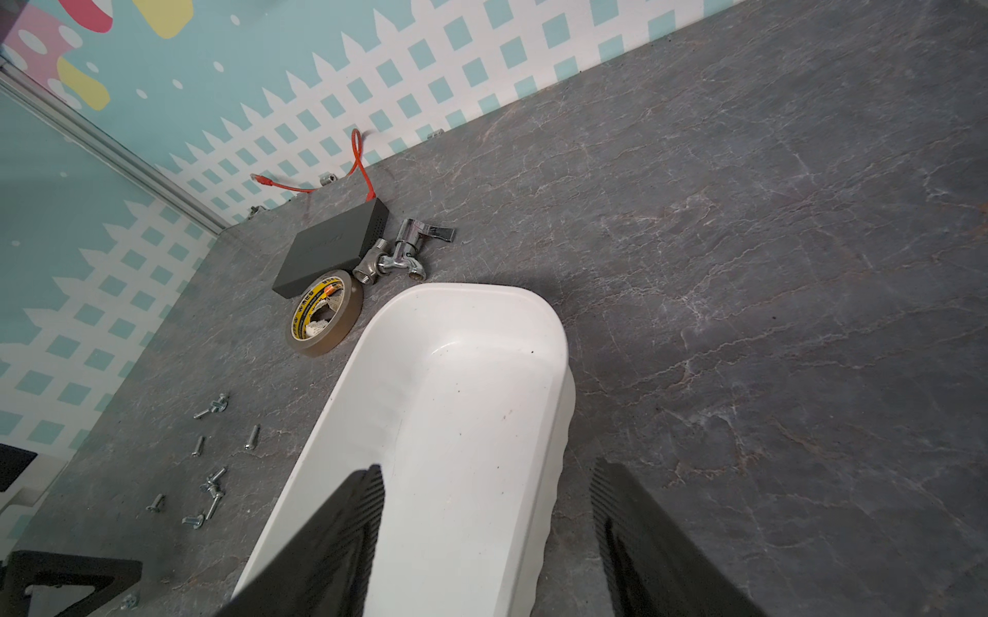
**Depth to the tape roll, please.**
41.7 centimeters

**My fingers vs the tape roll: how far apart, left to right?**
Left by 18.6 centimeters

